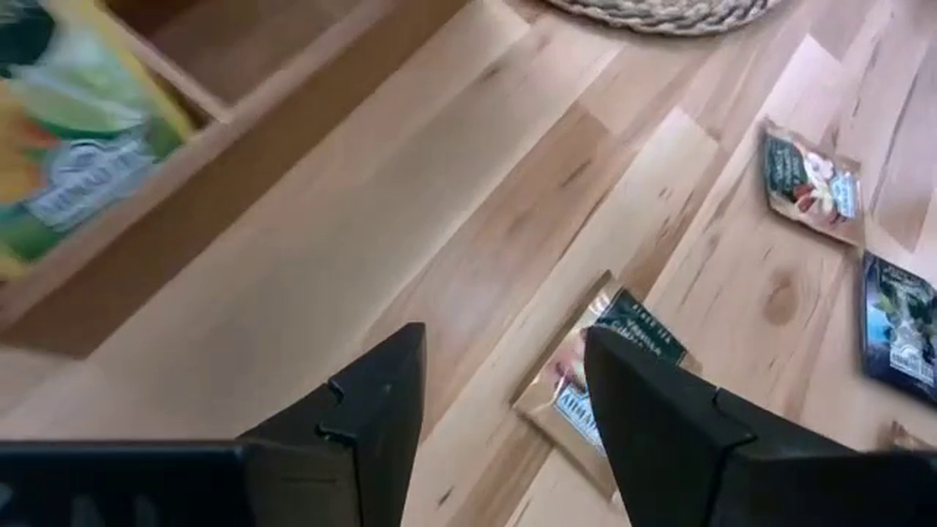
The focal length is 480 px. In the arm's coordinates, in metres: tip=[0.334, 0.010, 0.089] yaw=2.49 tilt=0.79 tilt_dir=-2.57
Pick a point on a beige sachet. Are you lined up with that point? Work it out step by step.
Beige sachet: at (565, 395)
Going straight down, the gripper lands at: (427, 396)
Error right in the picture ≈ 0.057 m
Error up in the picture ≈ 0.002 m
Picture right, in the arm's axes = (cos(yaw), sin(yaw)) = (cos(2.49), sin(2.49)) = (-0.795, 0.606)
Picture up, in the arm's axes = (-sin(yaw), cos(yaw)) = (-0.606, -0.795)
Move = error right × picture right + error up × picture up = 0.057 × (-0.795, 0.606) + 0.002 × (-0.606, -0.795) = (-0.047, 0.033) m
Target = tip + move = (0.334, 0.010) + (-0.047, 0.033) = (0.287, 0.043) m
Distance to move = √((-0.047)² + 0.033²) = 0.057 m
Lined up (within 0.02 m)? 0.057 ≥ 0.02, so no
